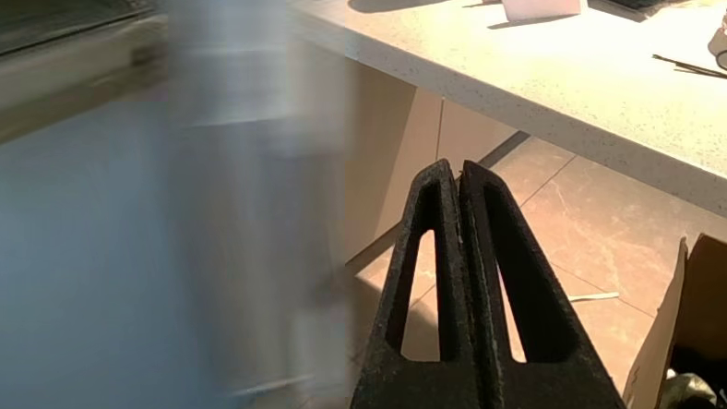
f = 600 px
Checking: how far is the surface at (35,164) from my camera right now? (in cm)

66.2

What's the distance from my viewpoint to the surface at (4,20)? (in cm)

66.6

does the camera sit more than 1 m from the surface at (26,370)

no

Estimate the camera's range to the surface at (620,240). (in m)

1.566

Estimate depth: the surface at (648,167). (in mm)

543

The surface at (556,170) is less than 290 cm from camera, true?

yes

